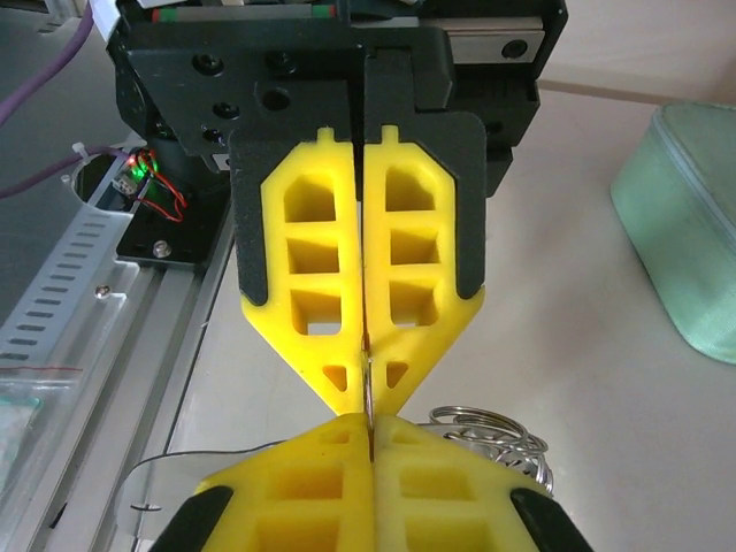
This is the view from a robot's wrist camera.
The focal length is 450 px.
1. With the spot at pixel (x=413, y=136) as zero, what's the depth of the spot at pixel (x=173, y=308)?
9.0 inches
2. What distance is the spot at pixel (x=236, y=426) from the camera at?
10.8 inches
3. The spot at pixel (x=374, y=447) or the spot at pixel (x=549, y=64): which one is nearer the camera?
the spot at pixel (x=374, y=447)
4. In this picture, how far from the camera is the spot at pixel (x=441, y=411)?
11.3 inches
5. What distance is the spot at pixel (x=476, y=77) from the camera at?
4.9 inches
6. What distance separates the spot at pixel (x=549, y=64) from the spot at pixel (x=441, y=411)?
21.5 inches
